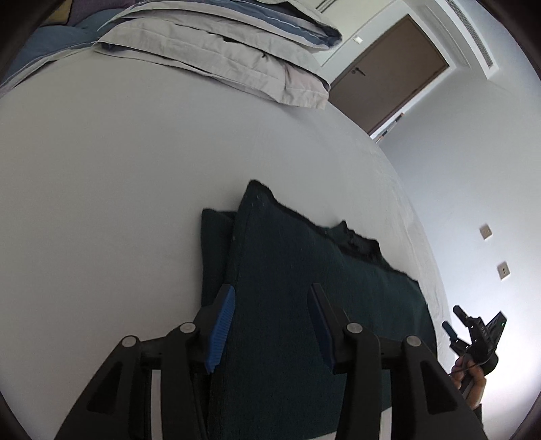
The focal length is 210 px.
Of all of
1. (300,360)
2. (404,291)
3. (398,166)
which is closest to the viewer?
(300,360)

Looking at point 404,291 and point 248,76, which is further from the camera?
point 248,76

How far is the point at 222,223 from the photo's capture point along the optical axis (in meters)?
0.20

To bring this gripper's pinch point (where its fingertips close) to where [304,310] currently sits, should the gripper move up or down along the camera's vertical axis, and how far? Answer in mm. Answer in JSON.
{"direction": "down", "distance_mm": 45}

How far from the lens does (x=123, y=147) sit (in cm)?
19.0

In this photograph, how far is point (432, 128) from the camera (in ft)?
5.14

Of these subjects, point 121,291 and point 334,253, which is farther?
point 334,253

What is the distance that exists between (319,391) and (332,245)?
189 mm

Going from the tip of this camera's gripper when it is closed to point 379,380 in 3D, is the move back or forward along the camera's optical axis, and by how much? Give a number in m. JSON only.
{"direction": "back", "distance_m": 0.085}

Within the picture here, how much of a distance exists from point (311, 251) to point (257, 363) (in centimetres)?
14.3

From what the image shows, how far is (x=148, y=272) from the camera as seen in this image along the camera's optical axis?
6.13 inches

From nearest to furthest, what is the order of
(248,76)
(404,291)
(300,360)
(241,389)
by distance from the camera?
(241,389), (300,360), (404,291), (248,76)

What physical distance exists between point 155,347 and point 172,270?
0.372 ft

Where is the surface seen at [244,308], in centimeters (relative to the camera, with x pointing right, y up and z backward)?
(-2.2, -6.7, -17.0)

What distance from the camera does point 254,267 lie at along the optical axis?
195 millimetres

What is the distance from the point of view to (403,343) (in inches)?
2.45

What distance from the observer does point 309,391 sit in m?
0.15

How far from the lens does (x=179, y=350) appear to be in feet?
0.21

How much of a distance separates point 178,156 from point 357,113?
9.467 feet

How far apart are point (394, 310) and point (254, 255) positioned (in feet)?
0.85

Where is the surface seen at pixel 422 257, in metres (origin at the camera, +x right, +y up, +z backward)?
(0.601, -0.102, -0.649)

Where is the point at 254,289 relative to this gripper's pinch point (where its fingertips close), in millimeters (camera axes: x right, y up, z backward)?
(-14, -18, -54)

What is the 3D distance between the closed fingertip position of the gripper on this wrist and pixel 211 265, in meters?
0.07

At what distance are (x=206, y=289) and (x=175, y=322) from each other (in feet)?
0.13

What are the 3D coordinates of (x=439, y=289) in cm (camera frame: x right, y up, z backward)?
(71.9, -24.6, -63.2)

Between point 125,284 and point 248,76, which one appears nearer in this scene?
point 125,284

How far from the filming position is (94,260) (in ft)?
0.42
